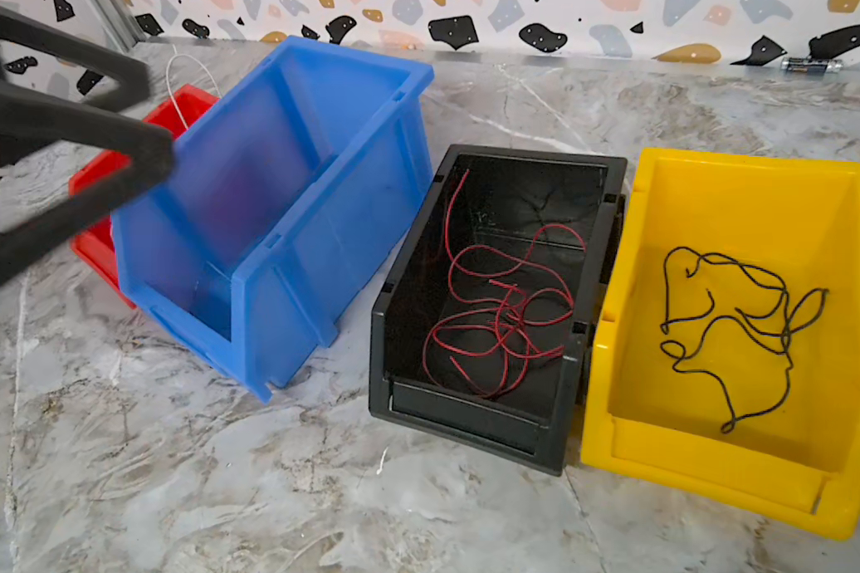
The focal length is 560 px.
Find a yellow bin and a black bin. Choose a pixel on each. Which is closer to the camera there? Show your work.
Yellow bin: at (795, 217), depth ≈ 33.4 cm
Black bin: at (525, 188), depth ≈ 39.3 cm
Compare the depths: 33.4 < 39.3
Closer: yellow bin
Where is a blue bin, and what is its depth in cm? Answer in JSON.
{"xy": [242, 292], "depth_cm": 34.1}
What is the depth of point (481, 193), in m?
0.414
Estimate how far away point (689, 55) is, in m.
0.525
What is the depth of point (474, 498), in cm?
33.5
